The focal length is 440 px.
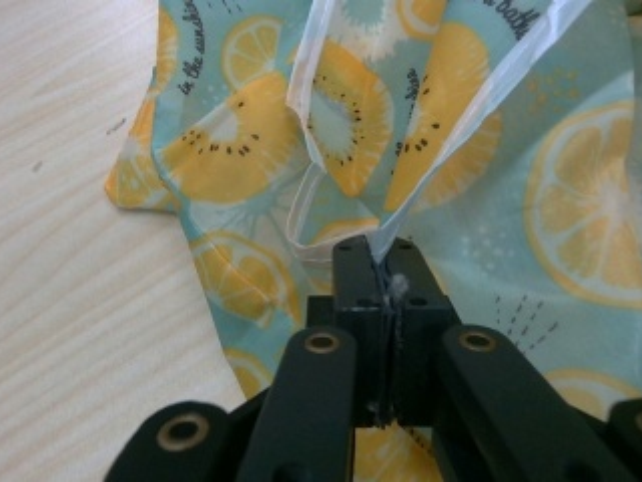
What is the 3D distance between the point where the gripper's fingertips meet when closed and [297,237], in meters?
0.024

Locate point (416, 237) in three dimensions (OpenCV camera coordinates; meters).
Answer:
(0.024, -0.001, 0.108)

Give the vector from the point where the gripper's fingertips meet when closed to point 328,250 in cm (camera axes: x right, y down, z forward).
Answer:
(-1.2, -0.5, 0.7)

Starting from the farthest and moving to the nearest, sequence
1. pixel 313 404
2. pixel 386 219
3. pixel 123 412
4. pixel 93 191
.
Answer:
pixel 93 191
pixel 123 412
pixel 386 219
pixel 313 404

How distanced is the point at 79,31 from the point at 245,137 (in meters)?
0.125

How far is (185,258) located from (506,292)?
102mm

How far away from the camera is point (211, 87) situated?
148mm

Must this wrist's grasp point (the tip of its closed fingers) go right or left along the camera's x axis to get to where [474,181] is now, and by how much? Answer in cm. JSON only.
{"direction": "right", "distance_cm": 2.2}

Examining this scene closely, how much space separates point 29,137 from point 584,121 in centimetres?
19.6

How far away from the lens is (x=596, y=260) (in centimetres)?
9.4

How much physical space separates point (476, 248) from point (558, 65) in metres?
0.044

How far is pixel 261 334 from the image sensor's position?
12.0cm

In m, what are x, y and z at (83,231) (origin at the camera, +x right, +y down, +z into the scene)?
(-0.085, -0.003, 0.158)

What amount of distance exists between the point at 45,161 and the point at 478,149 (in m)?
0.162

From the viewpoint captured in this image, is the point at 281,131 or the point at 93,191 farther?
the point at 93,191

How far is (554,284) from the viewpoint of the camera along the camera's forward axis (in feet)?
0.313

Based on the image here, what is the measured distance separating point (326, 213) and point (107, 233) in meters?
0.084

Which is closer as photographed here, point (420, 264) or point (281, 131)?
point (420, 264)

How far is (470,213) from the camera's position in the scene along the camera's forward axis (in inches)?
4.04

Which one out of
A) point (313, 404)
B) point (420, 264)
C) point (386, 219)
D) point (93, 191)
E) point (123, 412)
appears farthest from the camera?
point (93, 191)

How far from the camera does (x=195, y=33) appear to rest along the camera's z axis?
0.147 metres

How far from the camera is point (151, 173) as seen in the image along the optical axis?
153mm

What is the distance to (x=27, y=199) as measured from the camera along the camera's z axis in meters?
0.167

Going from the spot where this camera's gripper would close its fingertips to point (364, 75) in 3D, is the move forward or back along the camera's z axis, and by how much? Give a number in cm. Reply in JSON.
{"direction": "forward", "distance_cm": 2.7}

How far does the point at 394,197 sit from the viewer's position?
10.8cm

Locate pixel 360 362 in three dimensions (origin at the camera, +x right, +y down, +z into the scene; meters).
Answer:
(0.007, 0.022, 0.080)

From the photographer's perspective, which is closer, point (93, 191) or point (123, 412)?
point (123, 412)
